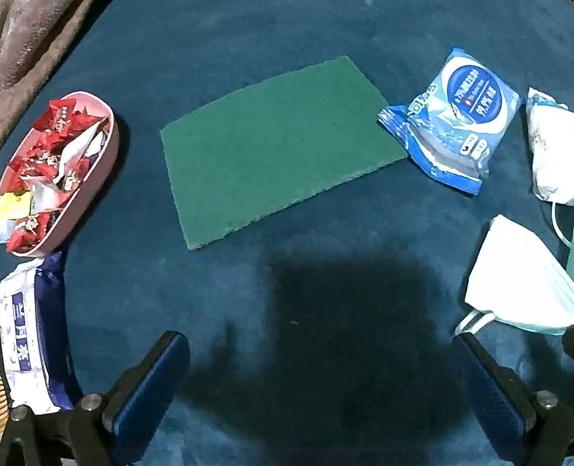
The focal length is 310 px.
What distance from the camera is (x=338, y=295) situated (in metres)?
0.161

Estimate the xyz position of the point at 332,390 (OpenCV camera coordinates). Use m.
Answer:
(0.022, 0.083, 0.148)

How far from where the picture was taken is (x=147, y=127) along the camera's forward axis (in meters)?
0.214

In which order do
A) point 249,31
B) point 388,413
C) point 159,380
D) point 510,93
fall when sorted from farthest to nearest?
point 249,31 → point 510,93 → point 388,413 → point 159,380

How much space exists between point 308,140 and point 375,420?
16.7cm

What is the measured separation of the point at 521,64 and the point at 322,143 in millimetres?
217

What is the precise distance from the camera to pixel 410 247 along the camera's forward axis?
0.163 m

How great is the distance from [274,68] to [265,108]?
4.5cm

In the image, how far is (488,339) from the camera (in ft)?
0.466

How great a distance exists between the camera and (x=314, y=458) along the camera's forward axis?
139mm

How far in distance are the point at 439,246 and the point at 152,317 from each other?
0.173 m

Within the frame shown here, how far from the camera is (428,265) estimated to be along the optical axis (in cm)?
15.9

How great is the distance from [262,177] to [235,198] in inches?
0.78

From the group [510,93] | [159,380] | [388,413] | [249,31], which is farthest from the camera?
[249,31]

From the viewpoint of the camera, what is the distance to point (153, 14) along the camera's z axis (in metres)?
0.267

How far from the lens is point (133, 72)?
239 millimetres

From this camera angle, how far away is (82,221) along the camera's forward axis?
0.199 m

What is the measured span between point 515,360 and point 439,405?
0.055 m

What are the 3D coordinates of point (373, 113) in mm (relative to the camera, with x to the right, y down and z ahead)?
(55, -79, 188)

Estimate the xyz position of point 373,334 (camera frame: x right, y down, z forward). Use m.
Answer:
(0.045, 0.054, 0.153)

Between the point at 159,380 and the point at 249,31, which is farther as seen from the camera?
the point at 249,31

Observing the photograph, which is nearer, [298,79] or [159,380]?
[159,380]

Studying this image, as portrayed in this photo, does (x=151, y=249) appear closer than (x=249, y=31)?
Yes
